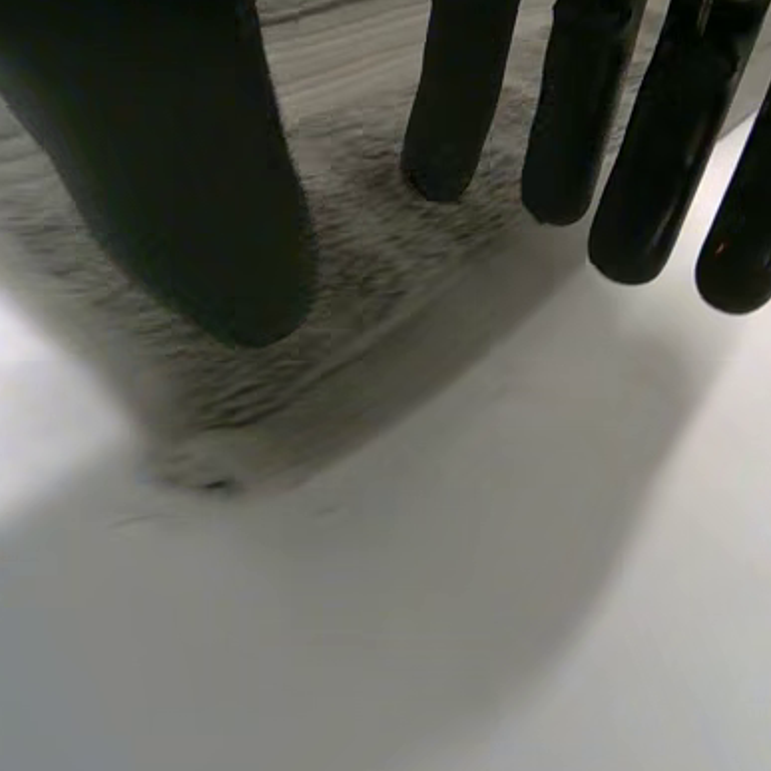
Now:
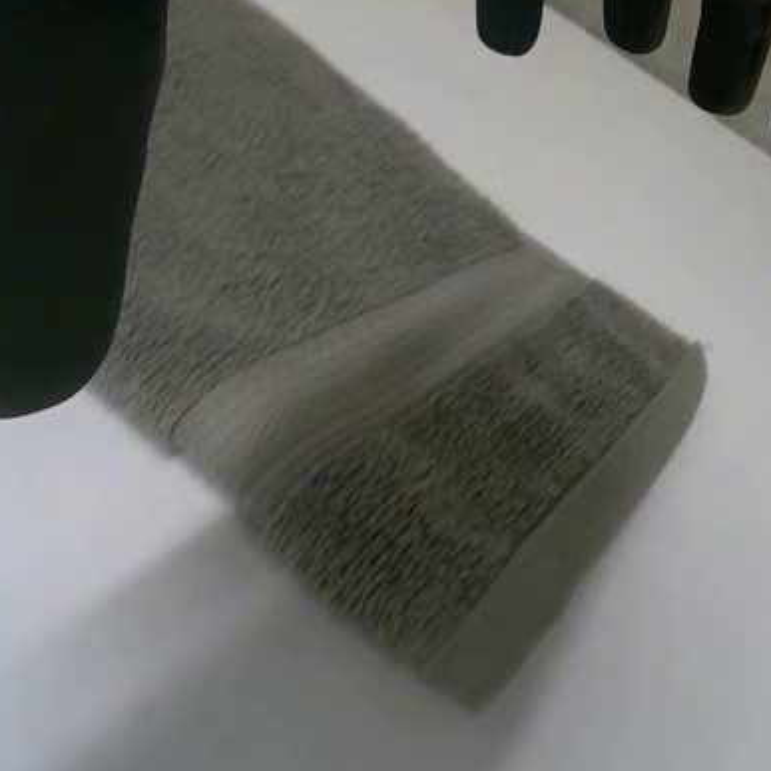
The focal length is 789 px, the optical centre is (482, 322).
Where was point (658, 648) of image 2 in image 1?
out of view
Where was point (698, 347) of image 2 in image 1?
out of view
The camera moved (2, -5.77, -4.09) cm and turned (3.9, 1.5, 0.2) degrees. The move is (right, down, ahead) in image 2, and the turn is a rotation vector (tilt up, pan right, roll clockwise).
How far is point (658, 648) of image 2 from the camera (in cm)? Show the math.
In image 1: out of view, so can't triangulate
Depth ≈ 22.4 cm
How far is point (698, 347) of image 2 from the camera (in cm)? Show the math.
In image 1: out of view, so can't triangulate
Depth ≈ 34.5 cm
